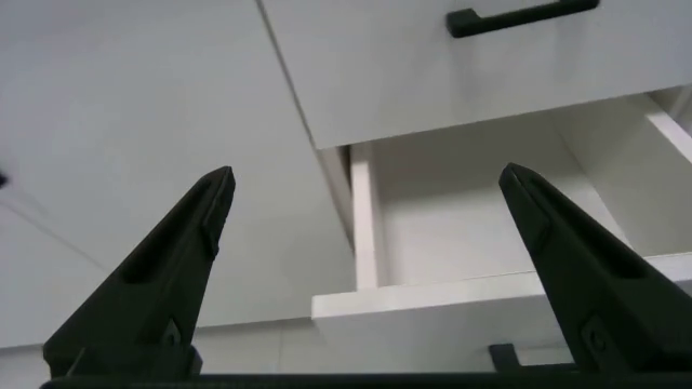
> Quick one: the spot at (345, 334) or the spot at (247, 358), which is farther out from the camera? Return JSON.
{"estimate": "spot at (247, 358)"}
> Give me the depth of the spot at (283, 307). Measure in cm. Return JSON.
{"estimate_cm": 61.2}
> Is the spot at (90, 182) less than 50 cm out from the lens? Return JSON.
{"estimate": true}
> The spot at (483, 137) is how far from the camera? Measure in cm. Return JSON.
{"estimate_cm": 55.0}
